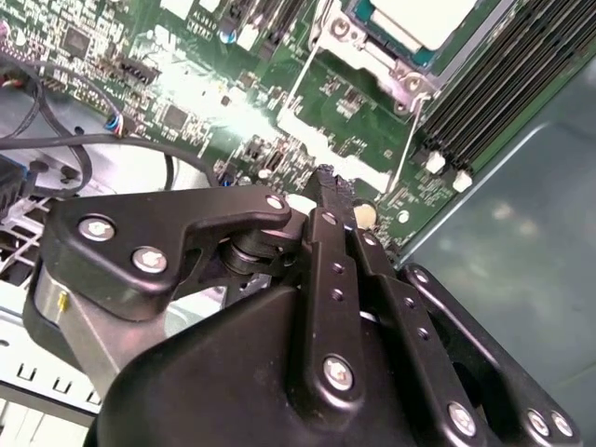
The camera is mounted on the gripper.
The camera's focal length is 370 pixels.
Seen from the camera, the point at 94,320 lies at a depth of 6.6 cm.
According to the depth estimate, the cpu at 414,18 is 16.9 cm from the camera.
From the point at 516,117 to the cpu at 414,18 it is 8.0 cm.
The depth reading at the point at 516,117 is 19.8 cm.
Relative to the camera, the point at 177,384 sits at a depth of 5.4 cm.
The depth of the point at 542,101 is 19.3 cm.
